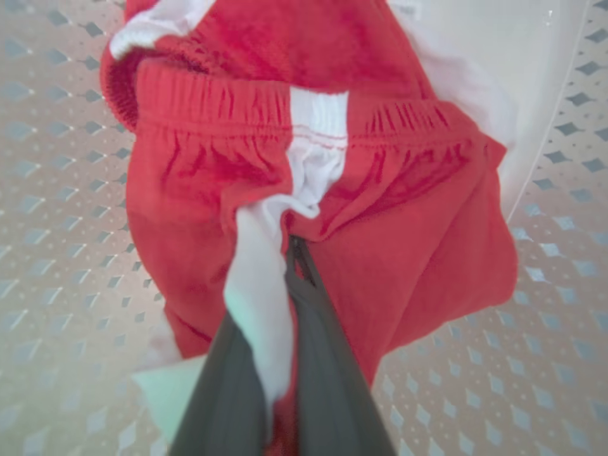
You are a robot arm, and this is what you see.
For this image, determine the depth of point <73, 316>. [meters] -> It's roughly 0.123 m from the lens.
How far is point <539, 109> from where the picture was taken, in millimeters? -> Close to 135 mm.
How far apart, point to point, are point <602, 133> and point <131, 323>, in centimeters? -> roughly 20.9 cm
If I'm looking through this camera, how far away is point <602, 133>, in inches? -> Looks like 4.4 in.
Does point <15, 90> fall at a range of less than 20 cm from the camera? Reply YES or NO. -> YES
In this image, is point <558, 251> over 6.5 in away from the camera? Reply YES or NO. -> NO
